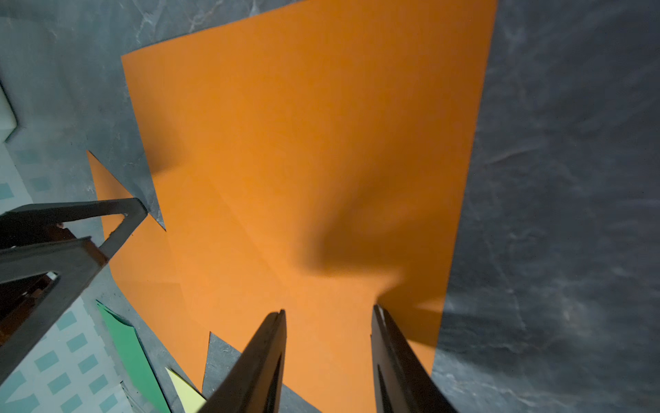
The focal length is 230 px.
[request] Estimate the vertical offset, in the gripper's frame, from the end-effector axis to the top orange sheet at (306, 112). Answer in mm.
[reply] up by 76 millimeters
[request] If we only count the gripper's forward direction, how far is the top orange sheet from the fingertips in mm?
[reply] about 30 millimeters
[request] What lateral correction lines the TCP up with the top orange sheet in mm?
[reply] left by 8 millimeters
